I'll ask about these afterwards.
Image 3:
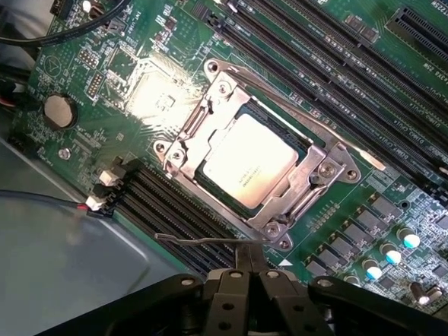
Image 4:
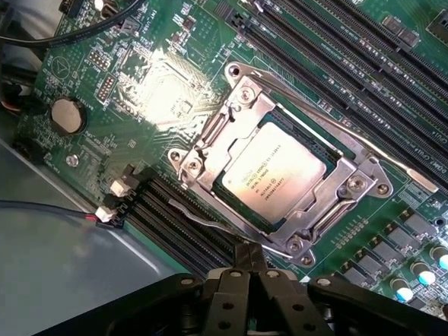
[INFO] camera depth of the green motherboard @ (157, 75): 6.3 inches.
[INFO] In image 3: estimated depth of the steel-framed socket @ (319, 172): 6.2 inches.
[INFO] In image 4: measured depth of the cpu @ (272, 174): 5.9 inches.
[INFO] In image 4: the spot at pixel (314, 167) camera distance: 5.7 inches.
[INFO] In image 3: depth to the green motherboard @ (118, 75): 6.9 inches.
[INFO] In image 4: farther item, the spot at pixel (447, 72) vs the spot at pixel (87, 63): The spot at pixel (87, 63).
